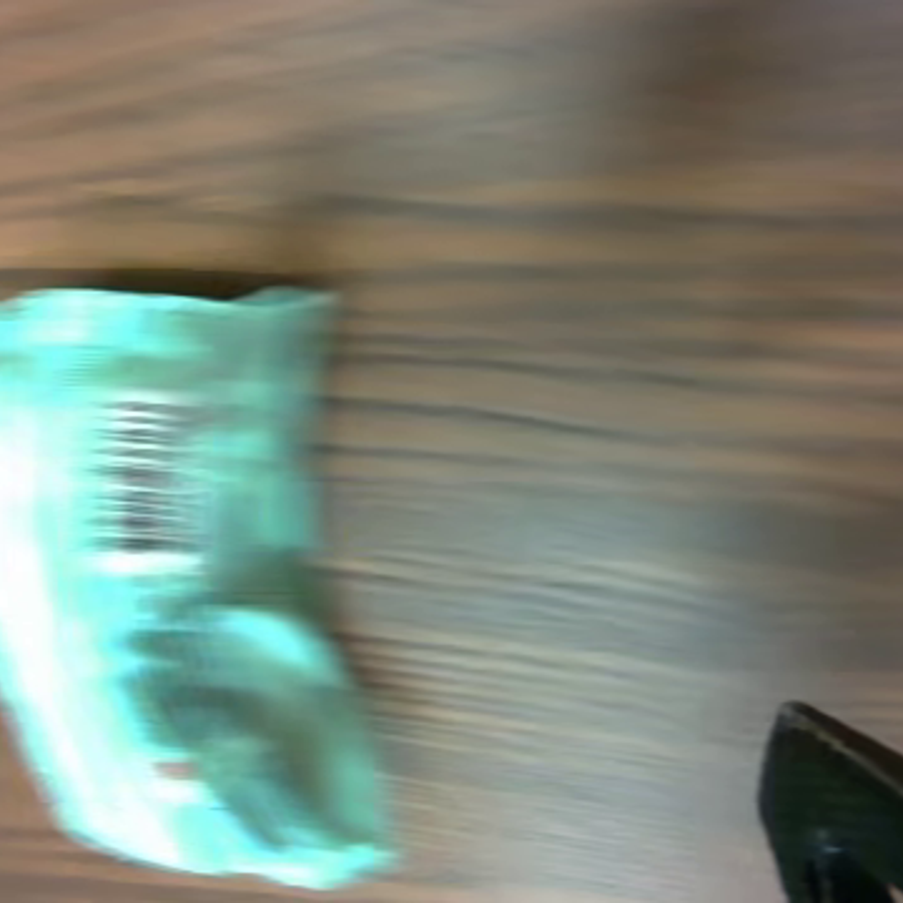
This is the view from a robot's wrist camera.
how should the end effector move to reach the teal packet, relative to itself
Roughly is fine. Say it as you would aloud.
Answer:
Left four centimetres / up three centimetres / forward four centimetres
